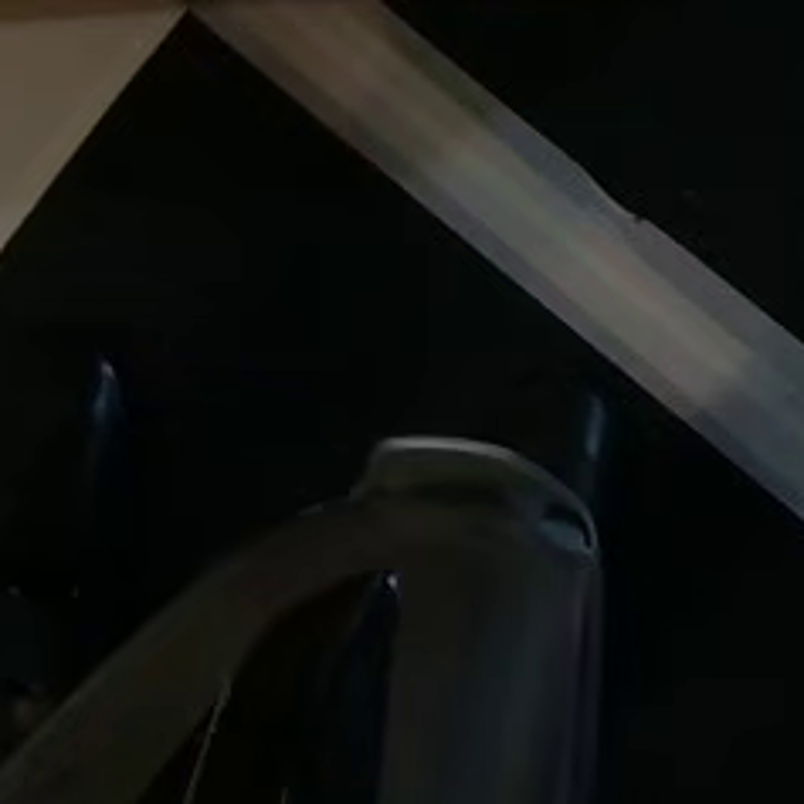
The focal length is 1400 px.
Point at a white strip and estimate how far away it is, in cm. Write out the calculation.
Pixel: (608, 273)
Edge pixels: (590, 340), (673, 241)
Size in pixels = √((673 - 590)² + (340 - 241)²) = 129 px
Real size ≈ 5.9 cm
Distance from the camera = focal length × real size / size in pixels = 1400 × 5.9 / 129 = 64.0 cm
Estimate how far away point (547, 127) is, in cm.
63.8
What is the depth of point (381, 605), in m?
0.098
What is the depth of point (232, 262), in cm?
65.5
